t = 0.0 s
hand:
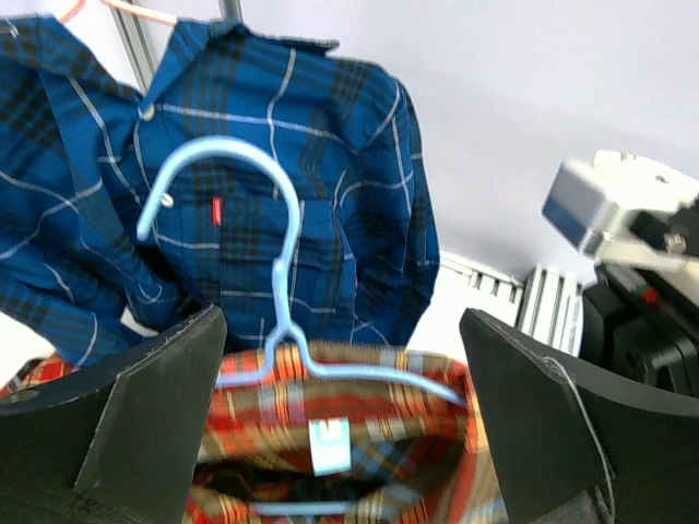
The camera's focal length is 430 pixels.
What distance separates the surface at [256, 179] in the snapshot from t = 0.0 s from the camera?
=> Roughly 36.2 centimetres from the viewpoint.
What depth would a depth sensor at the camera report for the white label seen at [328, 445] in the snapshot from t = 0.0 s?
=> Its depth is about 23.1 centimetres.
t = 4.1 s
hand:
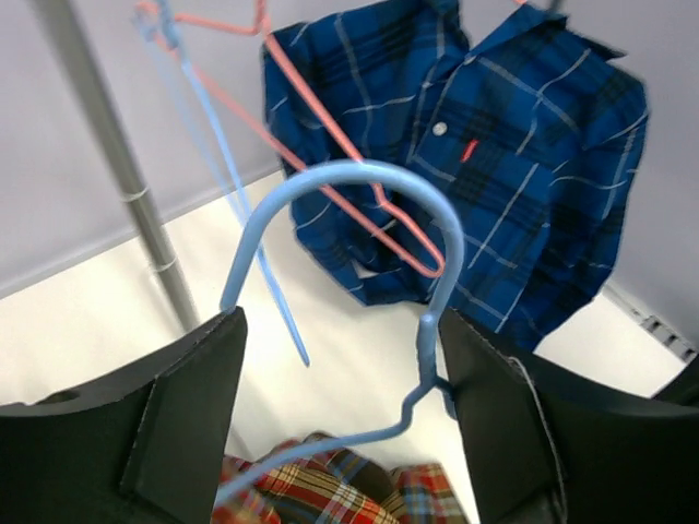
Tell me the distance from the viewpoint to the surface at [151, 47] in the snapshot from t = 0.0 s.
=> Its depth is about 68.4 centimetres.
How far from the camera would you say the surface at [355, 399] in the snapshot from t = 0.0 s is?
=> Looks like 22.3 centimetres.
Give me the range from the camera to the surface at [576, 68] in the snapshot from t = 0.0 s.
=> Around 45.3 centimetres.
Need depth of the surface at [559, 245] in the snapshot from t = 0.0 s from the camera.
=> 65.5 centimetres or so.
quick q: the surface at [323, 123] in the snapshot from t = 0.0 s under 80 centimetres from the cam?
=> yep
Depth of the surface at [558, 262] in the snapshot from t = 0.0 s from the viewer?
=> Somewhere near 68.5 centimetres.
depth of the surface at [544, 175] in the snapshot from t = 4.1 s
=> I'd say 47.1 centimetres.
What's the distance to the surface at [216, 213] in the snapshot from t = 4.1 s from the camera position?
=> Somewhere near 77.9 centimetres.
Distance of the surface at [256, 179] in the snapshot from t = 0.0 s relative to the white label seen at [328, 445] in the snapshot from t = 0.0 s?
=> ~22.7 centimetres
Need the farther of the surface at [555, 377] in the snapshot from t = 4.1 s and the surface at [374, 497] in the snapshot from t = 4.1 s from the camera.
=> The more distant is the surface at [374, 497] in the snapshot from t = 4.1 s.
